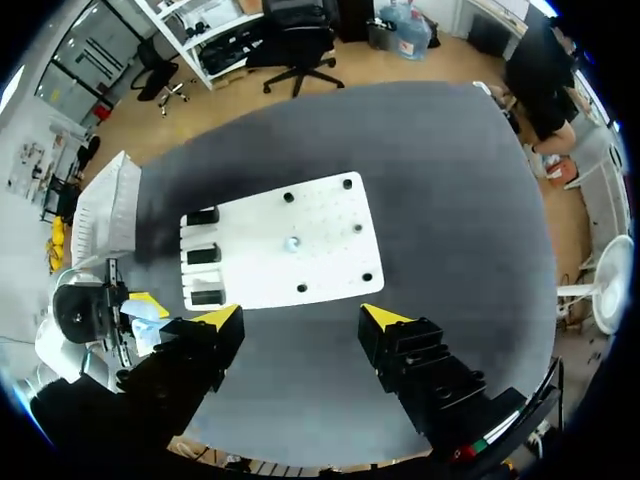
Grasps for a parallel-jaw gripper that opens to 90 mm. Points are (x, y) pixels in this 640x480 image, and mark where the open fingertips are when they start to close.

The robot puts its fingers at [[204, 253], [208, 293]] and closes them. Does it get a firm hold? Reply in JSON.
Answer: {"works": false, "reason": "finger_hits_object"}

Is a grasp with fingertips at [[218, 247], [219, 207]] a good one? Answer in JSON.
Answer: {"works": false, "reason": "finger_hits_object"}

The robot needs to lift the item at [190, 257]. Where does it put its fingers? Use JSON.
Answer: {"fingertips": [[208, 242], [210, 271]]}

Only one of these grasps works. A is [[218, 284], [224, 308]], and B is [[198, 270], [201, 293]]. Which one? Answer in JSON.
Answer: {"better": "A", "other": "finger_hits_object"}

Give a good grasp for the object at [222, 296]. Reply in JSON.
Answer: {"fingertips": [[210, 282], [213, 311]]}

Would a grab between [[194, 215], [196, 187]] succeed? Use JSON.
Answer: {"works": false, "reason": "finger_hits_object"}

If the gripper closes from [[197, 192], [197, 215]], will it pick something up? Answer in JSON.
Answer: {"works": false, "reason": "finger_hits_object"}

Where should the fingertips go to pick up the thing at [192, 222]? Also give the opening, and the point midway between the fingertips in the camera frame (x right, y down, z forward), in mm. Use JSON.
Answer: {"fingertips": [[206, 232], [207, 206]], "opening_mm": 41, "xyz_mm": [-156, -21, 300]}

